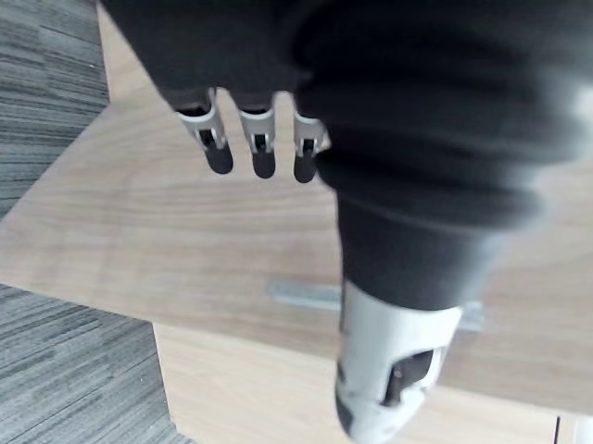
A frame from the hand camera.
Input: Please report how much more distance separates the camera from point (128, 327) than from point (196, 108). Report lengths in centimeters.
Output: Approx. 57.7 cm
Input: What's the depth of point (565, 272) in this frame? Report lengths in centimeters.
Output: Approx. 10.1 cm
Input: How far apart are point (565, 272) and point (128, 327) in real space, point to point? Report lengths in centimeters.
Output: Approx. 81.1 cm
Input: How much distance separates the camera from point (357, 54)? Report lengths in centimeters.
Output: Approx. 4.2 cm
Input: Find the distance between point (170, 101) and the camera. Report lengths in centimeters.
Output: Approx. 8.8 cm
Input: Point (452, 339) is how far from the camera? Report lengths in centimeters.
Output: Approx. 10.3 cm
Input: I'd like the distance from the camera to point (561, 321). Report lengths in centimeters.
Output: Approx. 9.5 cm
